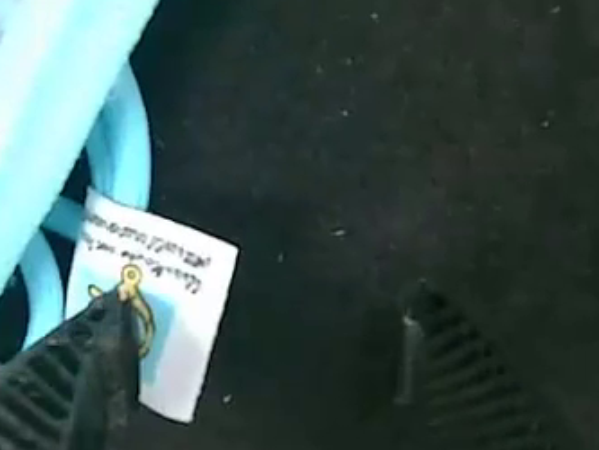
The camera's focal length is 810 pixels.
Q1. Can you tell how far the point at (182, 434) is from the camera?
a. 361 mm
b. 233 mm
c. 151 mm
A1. c. 151 mm

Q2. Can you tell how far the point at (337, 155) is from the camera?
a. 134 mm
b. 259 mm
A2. a. 134 mm

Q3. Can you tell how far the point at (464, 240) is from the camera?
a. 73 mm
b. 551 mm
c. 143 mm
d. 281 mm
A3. c. 143 mm

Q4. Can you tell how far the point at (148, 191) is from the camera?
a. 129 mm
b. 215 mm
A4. a. 129 mm

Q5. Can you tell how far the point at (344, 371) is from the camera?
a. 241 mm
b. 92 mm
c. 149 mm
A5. c. 149 mm

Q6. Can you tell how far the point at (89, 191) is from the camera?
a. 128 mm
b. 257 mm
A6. a. 128 mm

